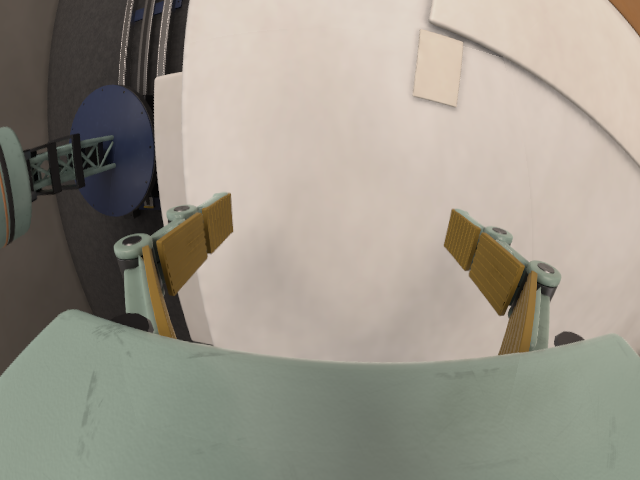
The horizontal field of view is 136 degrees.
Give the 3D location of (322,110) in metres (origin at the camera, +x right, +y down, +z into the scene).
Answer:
(0.002, -0.116, 0.223)

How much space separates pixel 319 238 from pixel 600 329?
62.0 centimetres

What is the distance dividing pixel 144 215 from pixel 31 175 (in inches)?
27.62

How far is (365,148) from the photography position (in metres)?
0.235

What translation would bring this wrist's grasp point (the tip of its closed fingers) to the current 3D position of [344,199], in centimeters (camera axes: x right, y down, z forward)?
(0.7, -2.4, 5.7)

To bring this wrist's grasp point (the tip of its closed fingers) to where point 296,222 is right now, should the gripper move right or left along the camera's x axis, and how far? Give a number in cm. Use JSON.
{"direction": "left", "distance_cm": 4.0}

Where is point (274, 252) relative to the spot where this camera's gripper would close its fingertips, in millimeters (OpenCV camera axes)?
(-65, 28, 85)

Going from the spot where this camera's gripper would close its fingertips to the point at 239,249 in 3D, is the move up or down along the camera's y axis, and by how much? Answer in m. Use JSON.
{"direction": "down", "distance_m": 0.025}

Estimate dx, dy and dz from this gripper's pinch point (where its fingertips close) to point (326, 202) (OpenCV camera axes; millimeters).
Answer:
(-10, -21, 60)

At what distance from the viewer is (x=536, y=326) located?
6.8cm

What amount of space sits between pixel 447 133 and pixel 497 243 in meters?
0.138

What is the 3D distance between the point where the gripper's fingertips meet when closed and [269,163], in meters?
0.098

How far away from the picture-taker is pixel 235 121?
0.230 metres

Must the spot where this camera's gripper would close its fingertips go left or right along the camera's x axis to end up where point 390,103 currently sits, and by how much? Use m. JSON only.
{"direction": "right", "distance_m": 0.047}

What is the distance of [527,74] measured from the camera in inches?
7.26

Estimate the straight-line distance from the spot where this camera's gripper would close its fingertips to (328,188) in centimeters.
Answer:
6.4

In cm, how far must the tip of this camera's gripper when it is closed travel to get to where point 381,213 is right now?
7.6

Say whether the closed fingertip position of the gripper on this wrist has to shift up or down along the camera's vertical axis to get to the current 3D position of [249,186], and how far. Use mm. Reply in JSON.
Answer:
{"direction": "up", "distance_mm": 38}

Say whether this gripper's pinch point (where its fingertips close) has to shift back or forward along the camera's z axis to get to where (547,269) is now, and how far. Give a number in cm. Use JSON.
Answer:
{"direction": "back", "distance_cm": 9.7}

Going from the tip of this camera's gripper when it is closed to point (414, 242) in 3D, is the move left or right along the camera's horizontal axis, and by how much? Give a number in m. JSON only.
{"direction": "right", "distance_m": 0.082}
